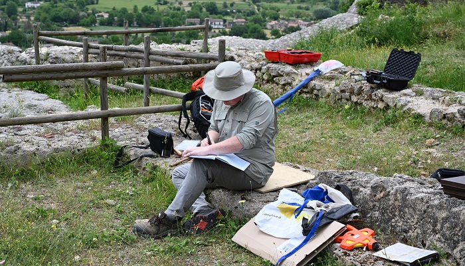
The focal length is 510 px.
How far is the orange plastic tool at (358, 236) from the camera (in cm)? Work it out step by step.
Opposite edges: (334, 241), (376, 240)
Actual size parallel to the image plane: about 29.6 cm
Size in the image = sqrt((376 - 334)^2 + (241 - 240)^2) = 42 px
Depth = focal length * actual size / size in the image = 510 * 29.6 / 42 = 359.4 cm
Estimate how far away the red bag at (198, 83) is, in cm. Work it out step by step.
Opposite edges: (204, 75), (191, 90)
Actual size parallel to the image plane: about 34.1 cm
Size in the image = sqrt((204 - 191)^2 + (90 - 75)^2) = 20 px
Depth = focal length * actual size / size in the image = 510 * 34.1 / 20 = 869.5 cm
